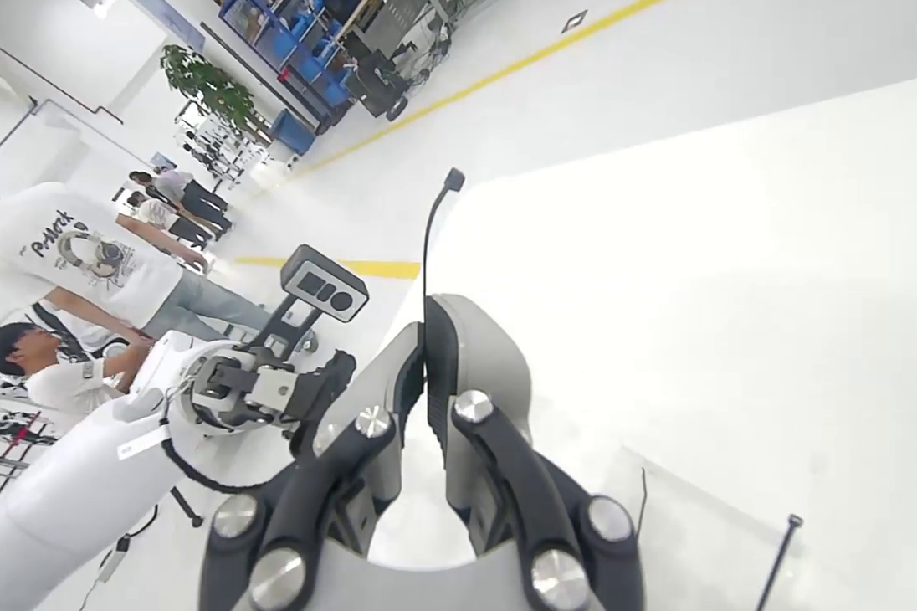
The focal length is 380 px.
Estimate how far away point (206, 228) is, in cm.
562.0
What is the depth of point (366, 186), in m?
3.153
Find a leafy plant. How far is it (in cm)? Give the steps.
Location: (190, 73)
Endpoints: (200, 105), (224, 71)
Apparent size = sqrt((224 - 200)**2 + (105 - 71)**2) = 42 px
Real size ~ 55.7 cm
Distance from the camera = focal length * real size / apparent size = 380 * 55.7 / 42 = 504.0 cm
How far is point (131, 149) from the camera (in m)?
5.605
